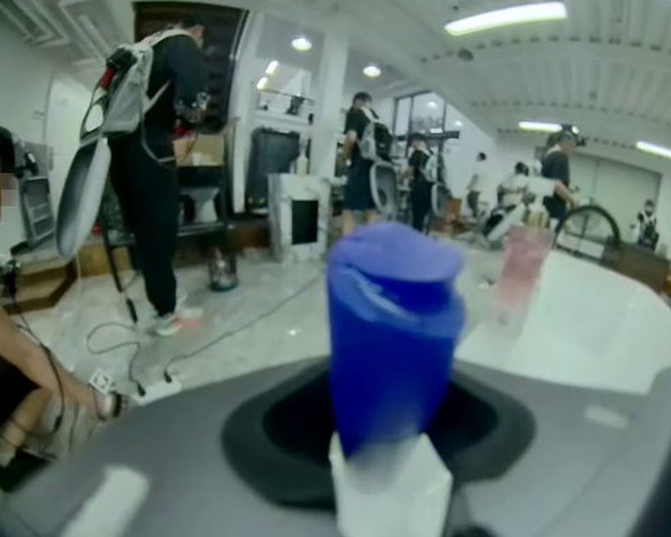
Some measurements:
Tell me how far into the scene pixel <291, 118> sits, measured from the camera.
Somewhere near 6271 millimetres.
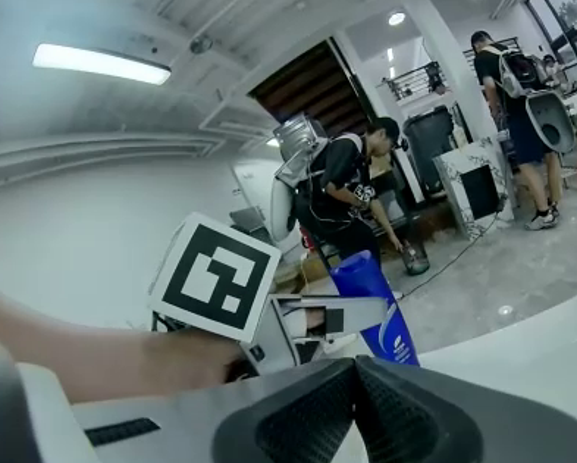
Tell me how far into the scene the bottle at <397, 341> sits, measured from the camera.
Somewhere near 205 millimetres.
